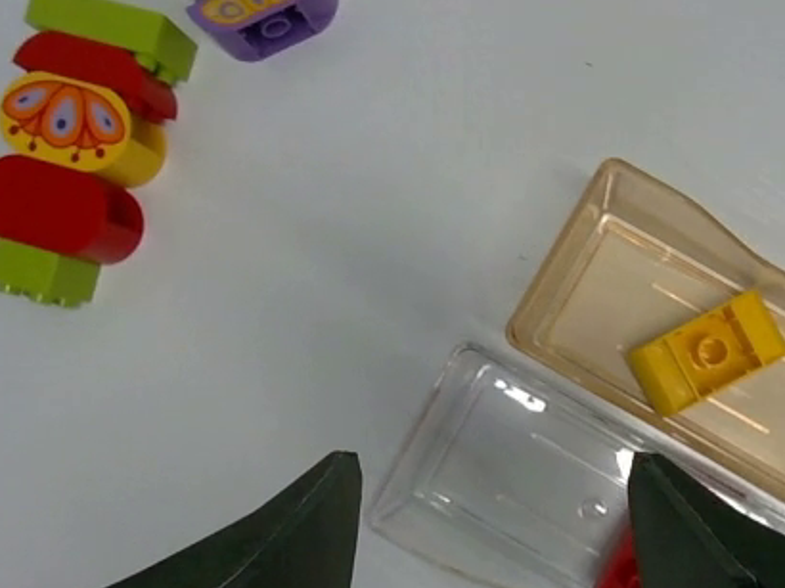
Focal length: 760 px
Would someone who claims the yellow lego @ (734, 341) lies right of the image centre be mistaken? Answer: no
If you subtract the horizontal image position of the yellow lego @ (734, 341) from that of the lime green lego @ (163, 50), measured from the left edge, is the result positive? Answer: no
If this image were mirrored left-to-right, would the purple lego @ (284, 6) then be to the right or left of the lime green lego @ (163, 50)? Answer: left
In a y-up frame laid over the photo, is the y component of the offset vector from the yellow lego @ (734, 341) toward the purple lego @ (284, 6) negative or positive? Answer: positive
